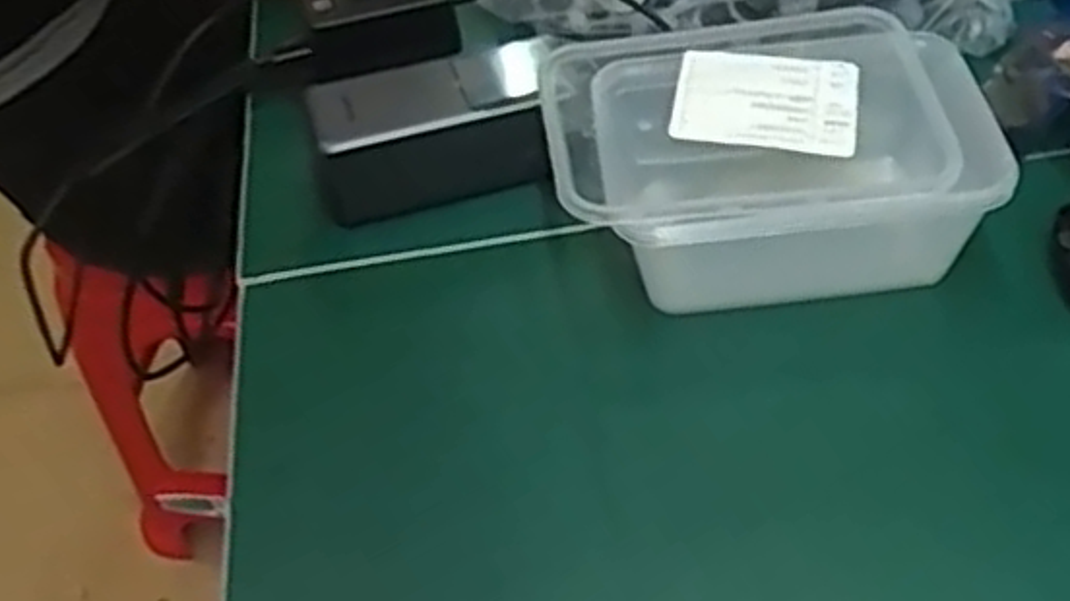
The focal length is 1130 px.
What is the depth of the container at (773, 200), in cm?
51.3
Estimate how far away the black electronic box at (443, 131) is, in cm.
56.0
